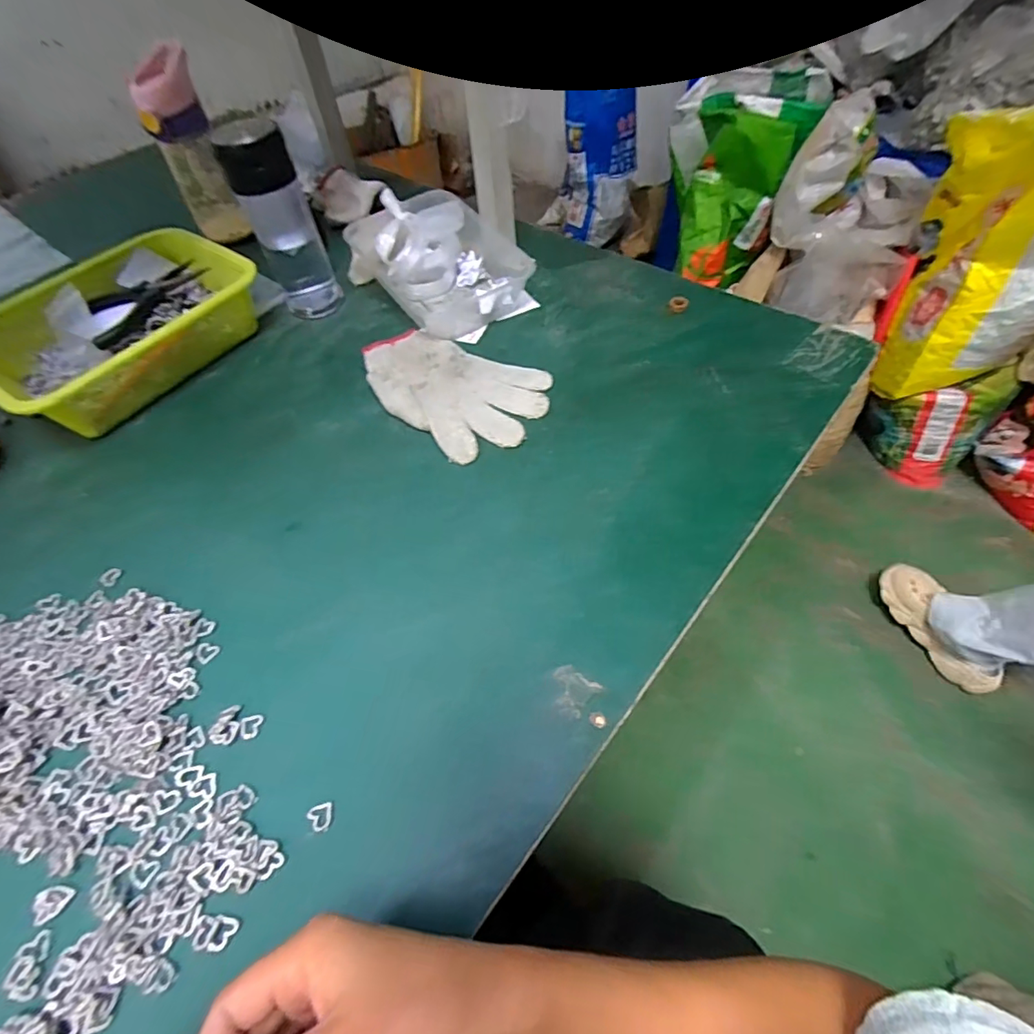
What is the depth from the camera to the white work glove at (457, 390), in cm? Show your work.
Edge pixels: (362, 352), (547, 412)
True size parallel to the image plane ≈ 19.6 cm
Size in the image = √((547 - 362)² + (412 - 352)²) = 194 px
Focal length ≈ 510 px
Distance = focal length × true size / size in the image = 510 × 19.6 / 194 = 51.5 cm
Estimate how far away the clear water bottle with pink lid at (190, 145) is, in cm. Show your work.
Edge pixels: (155, 45), (229, 246)
True size parallel to the image plane ≈ 26.7 cm
Size in the image = √((229 - 155)² + (246 - 45)²) = 214 px
Distance = focal length × true size / size in the image = 510 × 26.7 / 214 = 63.6 cm
